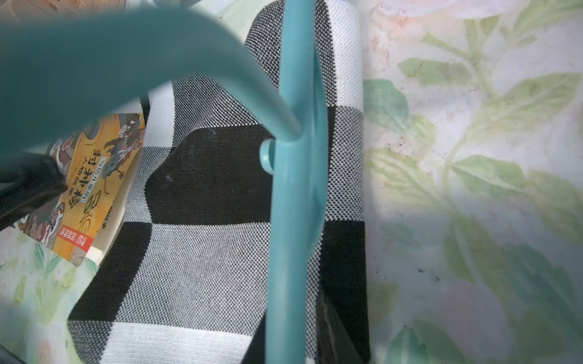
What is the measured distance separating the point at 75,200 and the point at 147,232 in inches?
7.25

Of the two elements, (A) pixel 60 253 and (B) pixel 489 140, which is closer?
(B) pixel 489 140

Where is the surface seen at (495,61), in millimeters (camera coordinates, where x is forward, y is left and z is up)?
(132, -129, 77)

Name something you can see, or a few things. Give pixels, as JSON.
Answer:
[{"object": "hanger", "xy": [293, 220]}]

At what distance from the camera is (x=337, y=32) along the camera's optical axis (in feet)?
0.454

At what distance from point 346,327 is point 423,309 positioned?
0.180 feet

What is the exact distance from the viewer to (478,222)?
120 millimetres

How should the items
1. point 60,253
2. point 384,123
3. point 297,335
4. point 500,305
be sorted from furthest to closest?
point 60,253 → point 384,123 → point 500,305 → point 297,335

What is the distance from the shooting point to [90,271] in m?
0.242

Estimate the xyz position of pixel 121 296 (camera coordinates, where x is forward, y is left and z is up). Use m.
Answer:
(0.134, 0.113, -0.065)

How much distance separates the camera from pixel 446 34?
14.6 cm

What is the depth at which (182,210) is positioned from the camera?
0.150 m

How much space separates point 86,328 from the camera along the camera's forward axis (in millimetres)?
131

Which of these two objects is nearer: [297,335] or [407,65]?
[297,335]

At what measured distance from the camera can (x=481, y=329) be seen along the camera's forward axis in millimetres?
112

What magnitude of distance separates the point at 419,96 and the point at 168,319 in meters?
0.216

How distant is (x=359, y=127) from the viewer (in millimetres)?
134

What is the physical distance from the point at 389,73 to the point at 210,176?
0.502ft
